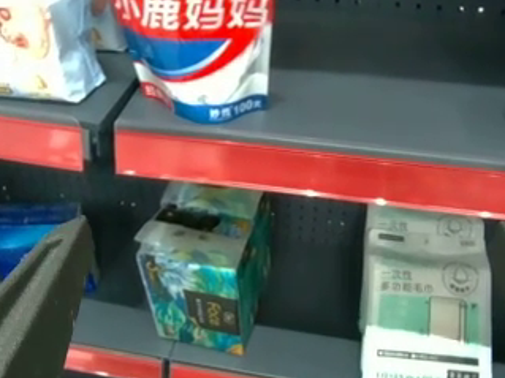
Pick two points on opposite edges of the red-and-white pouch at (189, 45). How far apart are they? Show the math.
Actual size ~ 12.7 cm
Endpoints: (127, 45), (271, 45)
Size in the image = 271 - 127 = 144 px
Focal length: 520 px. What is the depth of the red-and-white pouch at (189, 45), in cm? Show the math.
Distance from the camera = focal length * actual size / size in the image = 520 * 12.7 / 144 = 45.9 cm
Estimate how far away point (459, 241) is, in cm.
75.3
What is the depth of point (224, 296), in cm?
65.9
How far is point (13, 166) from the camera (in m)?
0.872
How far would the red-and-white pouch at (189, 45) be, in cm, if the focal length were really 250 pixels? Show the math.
Distance from the camera = focal length * actual size / size in the image = 250 * 12.7 / 144 = 22.0 cm
